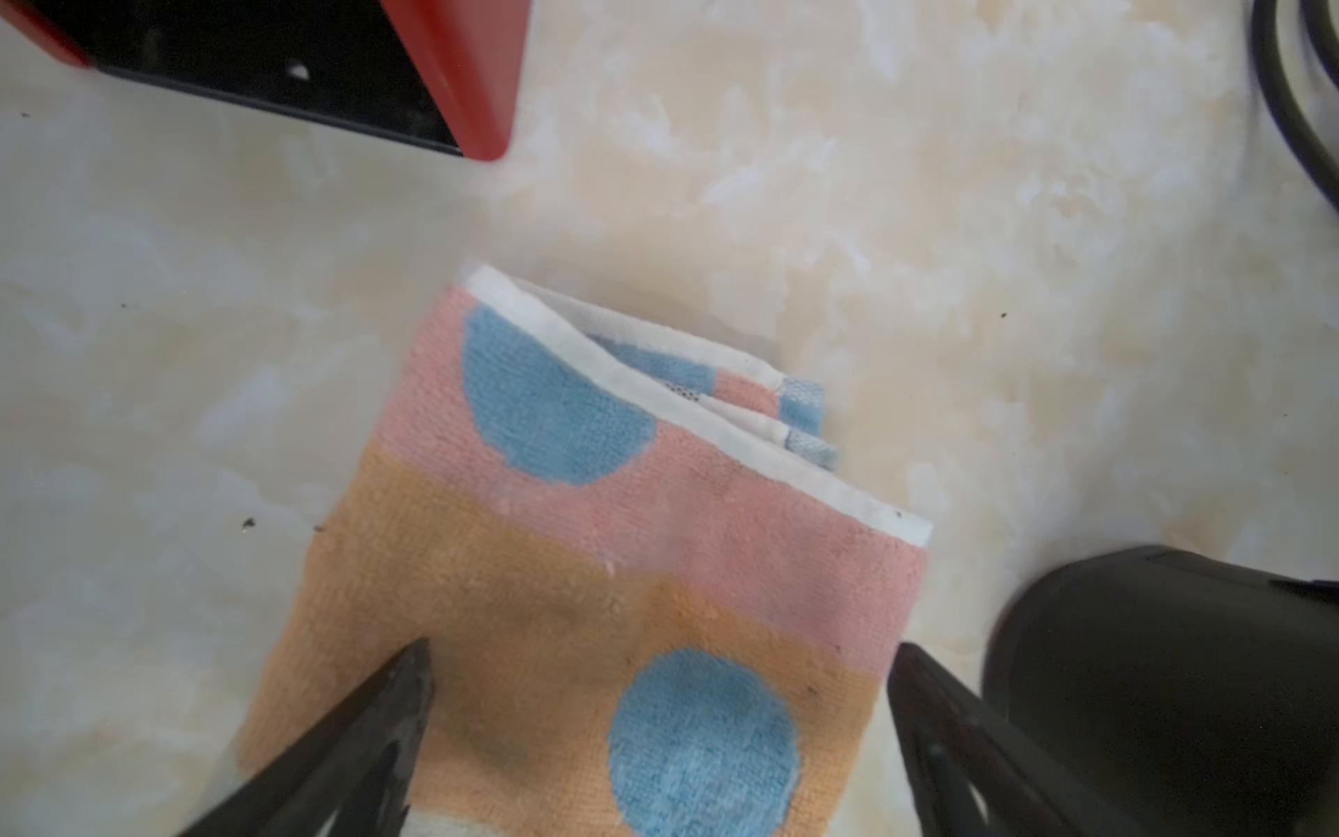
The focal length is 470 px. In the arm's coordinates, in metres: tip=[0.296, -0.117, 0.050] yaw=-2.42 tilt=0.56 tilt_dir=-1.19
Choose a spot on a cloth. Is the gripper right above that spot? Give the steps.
Cloth: pixel (653, 588)
Spot straight below the gripper: (655, 652)
Gap right in the image ≈ -0.001 m
Gap up in the image ≈ 0.014 m
Image right, in the arm's axes = (cos(yaw), sin(yaw)) = (cos(-2.42), sin(-2.42)) = (-0.751, -0.661)
Image up, in the arm's axes = (-sin(yaw), cos(yaw)) = (0.661, -0.751)
Move = gap right × image right + gap up × image up = -0.001 × (-0.751, -0.661) + 0.014 × (0.661, -0.751) = (0.010, -0.010) m
Goal = tip + move = (0.296, -0.117) + (0.010, -0.010) = (0.306, -0.127) m
Distance to move = √(0.010² + (-0.010)²) = 0.014 m
Lined up (within 0.02 m)? 0.014 < 0.02, so yes
